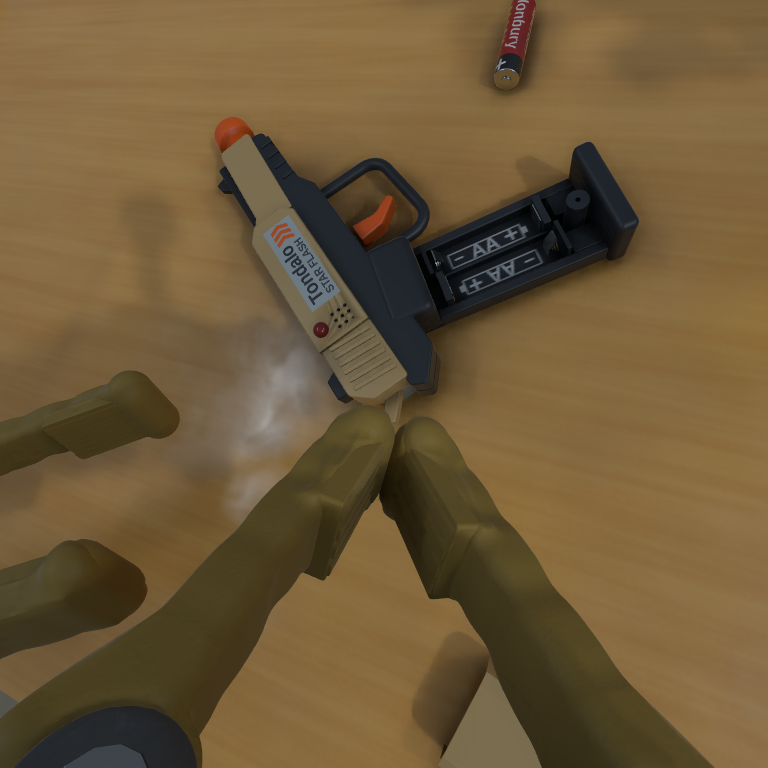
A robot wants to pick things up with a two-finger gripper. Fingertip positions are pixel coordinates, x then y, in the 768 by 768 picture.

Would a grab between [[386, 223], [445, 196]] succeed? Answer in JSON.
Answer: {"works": true}

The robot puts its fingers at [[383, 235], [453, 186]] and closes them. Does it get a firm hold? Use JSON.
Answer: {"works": true}

